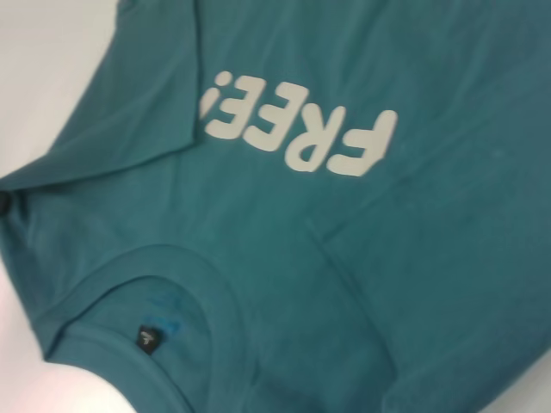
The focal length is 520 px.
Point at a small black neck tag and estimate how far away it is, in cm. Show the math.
Location: (150, 337)
Opposite edges: (146, 351), (152, 328)
Apparent size = √((152 - 146)² + (351 - 328)²) = 24 px
Real size ≈ 1.5 cm
Depth = focal length × real size / apparent size = 520 × 1.5 / 24 = 32.5 cm
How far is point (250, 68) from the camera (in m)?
0.41
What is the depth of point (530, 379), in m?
0.23
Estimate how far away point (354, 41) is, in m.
0.37
